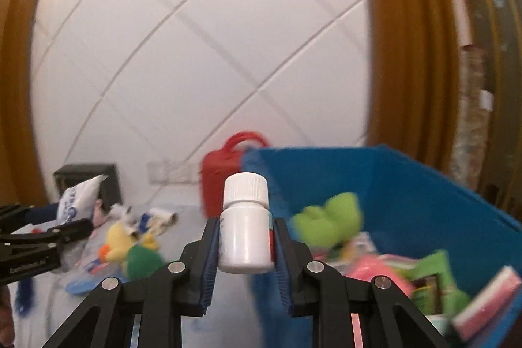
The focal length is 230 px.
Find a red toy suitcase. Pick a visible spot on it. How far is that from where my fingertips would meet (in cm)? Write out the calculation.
Where the fingertips would meet: at (248, 225), depth ≈ 12.9 cm
Red toy suitcase: at (221, 171), depth ≈ 65.4 cm
Ahead = object depth − fingertip depth = 65.4 − 12.9 = 52.5 cm
Right of the fingertips ≈ -7.2 cm
Down from the fingertips ≈ -1.4 cm
Distance = √(ahead² + right² + down²) = √(52.5² + (-7.2)² + (-1.4)²) = 53.0 cm
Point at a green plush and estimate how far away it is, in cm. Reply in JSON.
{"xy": [331, 212], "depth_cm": 53.3}
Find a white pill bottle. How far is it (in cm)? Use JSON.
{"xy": [245, 226], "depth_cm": 10.7}
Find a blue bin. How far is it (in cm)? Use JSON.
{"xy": [415, 193], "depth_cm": 41.5}
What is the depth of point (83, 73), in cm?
66.1
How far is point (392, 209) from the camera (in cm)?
49.3
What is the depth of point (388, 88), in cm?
65.7
